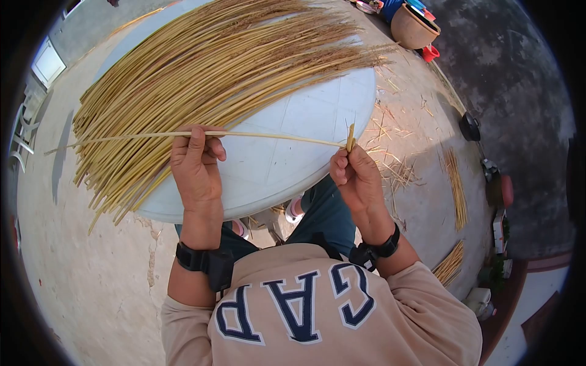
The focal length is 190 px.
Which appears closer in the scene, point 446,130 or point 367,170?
point 367,170

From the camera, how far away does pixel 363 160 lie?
275 mm

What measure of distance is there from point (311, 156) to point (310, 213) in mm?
245

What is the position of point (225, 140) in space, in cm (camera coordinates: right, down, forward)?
(-11.6, -6.7, 29.7)

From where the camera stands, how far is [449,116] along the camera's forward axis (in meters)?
1.66

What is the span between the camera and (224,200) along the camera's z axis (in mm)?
277

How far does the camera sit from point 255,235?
3.099 ft

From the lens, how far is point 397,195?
1.17m

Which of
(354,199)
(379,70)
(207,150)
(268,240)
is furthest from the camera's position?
(379,70)

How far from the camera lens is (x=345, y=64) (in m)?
0.38

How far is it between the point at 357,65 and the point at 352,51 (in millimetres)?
49

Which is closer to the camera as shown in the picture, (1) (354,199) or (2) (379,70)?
(1) (354,199)

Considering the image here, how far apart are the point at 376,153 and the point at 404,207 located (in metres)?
0.43

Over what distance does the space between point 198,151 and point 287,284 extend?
21.1cm

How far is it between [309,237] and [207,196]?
31.6 cm

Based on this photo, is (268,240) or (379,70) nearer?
(268,240)

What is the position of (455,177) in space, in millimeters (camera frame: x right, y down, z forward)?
(1583, -36, 1331)

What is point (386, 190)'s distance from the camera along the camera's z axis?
115.4 centimetres

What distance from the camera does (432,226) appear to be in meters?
1.15

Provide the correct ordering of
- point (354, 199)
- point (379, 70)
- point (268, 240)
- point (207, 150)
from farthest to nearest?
point (379, 70) > point (268, 240) > point (354, 199) > point (207, 150)

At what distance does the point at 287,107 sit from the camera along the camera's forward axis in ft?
1.11

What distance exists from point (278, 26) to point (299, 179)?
0.41 m

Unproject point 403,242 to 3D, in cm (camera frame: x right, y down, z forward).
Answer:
(20.8, 11.7, 30.0)
